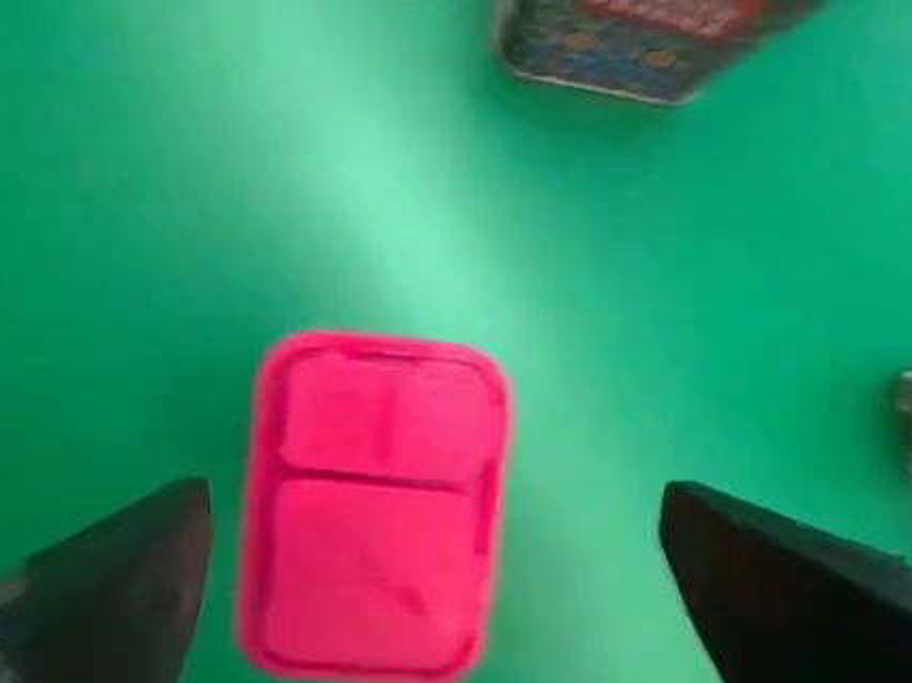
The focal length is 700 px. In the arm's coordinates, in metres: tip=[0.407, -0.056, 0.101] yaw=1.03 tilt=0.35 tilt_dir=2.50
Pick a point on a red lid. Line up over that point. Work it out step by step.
Red lid: at (380, 407)
Going straight down, the gripper lands at: (438, 498)
Error right in the picture ≈ -0.010 m
Error up in the picture ≈ 0.015 m
Picture right, in the arm's axes = (cos(yaw), sin(yaw)) = (cos(1.03), sin(1.03)) = (0.515, 0.857)
Picture up, in the arm's axes = (-sin(yaw), cos(yaw)) = (-0.857, 0.515)
Move = error right × picture right + error up × picture up = -0.010 × (0.515, 0.857) + 0.015 × (-0.857, 0.515) = (-0.018, -0.001) m
New position = tip + move = (0.407, -0.056) + (-0.018, -0.001) = (0.389, -0.057) m
Distance to move = √((-0.018)² + (-0.001)²) = 0.018 m
Lined up already (within 0.02 m)? 0.018 < 0.02, so yes
